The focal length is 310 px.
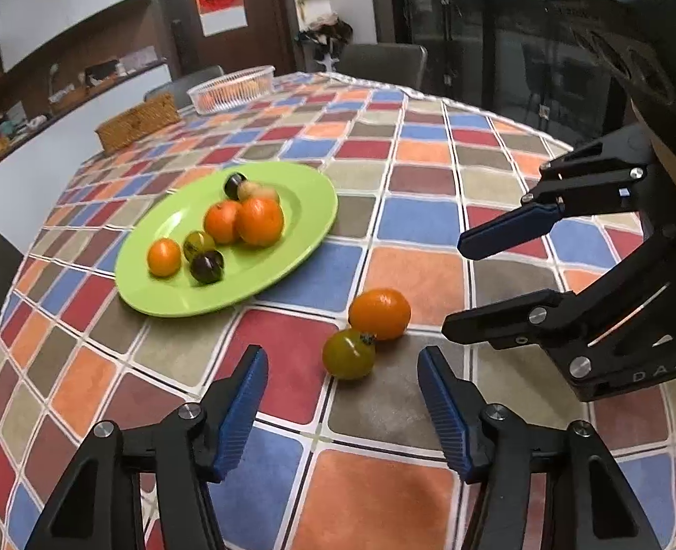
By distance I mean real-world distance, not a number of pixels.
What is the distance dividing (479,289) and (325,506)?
163 mm

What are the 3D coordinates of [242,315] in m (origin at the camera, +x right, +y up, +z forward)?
(-0.066, -0.028, 0.208)

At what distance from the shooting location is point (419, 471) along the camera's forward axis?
0.409ft

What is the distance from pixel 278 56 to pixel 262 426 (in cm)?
257.0

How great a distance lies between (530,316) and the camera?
0.308ft

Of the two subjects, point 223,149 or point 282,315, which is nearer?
point 282,315

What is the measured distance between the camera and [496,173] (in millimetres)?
309

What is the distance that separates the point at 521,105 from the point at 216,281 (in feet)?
4.907

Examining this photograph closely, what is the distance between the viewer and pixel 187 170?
423mm

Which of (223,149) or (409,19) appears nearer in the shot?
(223,149)

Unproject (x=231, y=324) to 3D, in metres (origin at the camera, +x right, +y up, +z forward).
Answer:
(-0.073, -0.034, 0.204)

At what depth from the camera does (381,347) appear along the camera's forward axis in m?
0.178

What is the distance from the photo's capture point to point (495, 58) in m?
1.062

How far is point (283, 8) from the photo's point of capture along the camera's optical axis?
166.1 cm

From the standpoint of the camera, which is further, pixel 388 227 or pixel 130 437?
pixel 388 227

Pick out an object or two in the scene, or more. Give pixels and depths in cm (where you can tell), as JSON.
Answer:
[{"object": "green tomato", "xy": [349, 354], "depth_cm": 15.3}, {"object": "green plate", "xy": [295, 252], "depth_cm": 22.0}, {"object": "white mesh basket", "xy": [232, 88]}, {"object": "wicker box", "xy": [138, 128], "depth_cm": 68.7}]

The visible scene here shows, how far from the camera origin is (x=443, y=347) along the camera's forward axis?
6.75 inches
